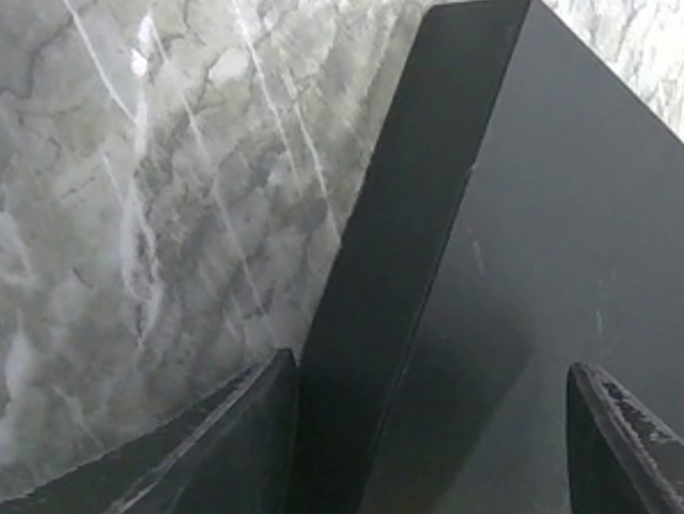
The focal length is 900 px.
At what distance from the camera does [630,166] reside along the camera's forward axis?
172 mm

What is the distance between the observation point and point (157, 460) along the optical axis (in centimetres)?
10.2

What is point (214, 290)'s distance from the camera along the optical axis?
14.7 centimetres

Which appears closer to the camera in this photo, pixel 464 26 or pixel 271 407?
pixel 271 407

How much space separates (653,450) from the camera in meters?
0.098

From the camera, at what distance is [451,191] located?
0.476 feet

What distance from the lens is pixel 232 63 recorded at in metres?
0.145

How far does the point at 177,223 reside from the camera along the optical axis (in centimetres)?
14.2

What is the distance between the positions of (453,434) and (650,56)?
11.9 centimetres

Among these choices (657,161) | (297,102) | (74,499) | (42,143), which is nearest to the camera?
(74,499)

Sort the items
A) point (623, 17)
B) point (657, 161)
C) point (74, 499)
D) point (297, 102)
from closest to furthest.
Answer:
point (74, 499)
point (297, 102)
point (657, 161)
point (623, 17)

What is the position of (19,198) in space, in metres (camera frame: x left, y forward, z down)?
(0.043, 0.127, -0.008)

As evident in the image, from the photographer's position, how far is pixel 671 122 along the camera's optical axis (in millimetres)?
226

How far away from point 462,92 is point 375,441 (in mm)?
60

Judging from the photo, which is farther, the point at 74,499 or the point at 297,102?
the point at 297,102

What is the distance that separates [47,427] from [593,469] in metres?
0.076

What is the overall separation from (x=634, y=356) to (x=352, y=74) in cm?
8.4

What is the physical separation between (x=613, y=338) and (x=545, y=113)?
5.2 cm

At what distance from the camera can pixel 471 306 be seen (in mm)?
150

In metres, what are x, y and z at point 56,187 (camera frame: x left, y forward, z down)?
(0.039, 0.130, -0.010)

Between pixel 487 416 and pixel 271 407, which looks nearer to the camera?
pixel 271 407

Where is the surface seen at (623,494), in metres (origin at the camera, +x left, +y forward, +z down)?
(-0.030, 0.091, 0.025)

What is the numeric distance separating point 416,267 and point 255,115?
0.117 feet
